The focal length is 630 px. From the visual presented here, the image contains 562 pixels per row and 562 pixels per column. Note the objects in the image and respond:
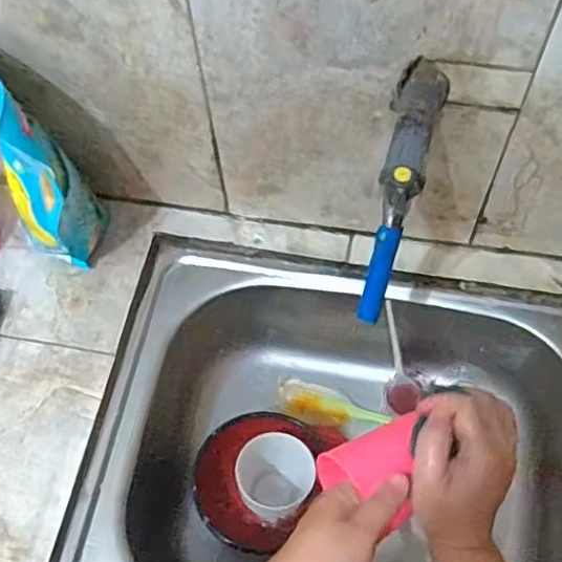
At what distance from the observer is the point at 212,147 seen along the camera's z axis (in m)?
0.62

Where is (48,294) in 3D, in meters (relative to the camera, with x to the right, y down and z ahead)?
(-0.238, 0.020, 0.661)

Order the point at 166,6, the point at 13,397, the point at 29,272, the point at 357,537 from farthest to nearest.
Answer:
the point at 29,272
the point at 13,397
the point at 166,6
the point at 357,537

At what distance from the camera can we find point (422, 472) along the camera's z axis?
0.40 m

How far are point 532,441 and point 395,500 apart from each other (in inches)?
12.60

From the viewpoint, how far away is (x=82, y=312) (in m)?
0.64

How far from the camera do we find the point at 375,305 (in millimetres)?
487

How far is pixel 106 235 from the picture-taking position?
692mm

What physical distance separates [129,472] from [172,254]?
236 mm

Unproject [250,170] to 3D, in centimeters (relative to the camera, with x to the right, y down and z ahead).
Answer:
(-2.9, -9.7, 63.5)

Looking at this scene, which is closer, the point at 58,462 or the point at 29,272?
the point at 58,462

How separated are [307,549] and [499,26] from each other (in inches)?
14.58

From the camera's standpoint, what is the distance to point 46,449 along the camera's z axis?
1.861ft

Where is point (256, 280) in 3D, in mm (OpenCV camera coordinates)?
(-26, 6, 691)

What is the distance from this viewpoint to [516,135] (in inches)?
21.13

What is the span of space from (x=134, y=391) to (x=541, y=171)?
42.2 centimetres

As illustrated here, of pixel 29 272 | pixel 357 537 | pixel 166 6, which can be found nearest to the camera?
pixel 357 537

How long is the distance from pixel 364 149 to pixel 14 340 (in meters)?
0.38

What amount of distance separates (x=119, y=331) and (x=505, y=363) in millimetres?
411

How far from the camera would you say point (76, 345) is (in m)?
0.62

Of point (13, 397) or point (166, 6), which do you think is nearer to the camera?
point (166, 6)

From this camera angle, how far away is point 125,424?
0.60 meters
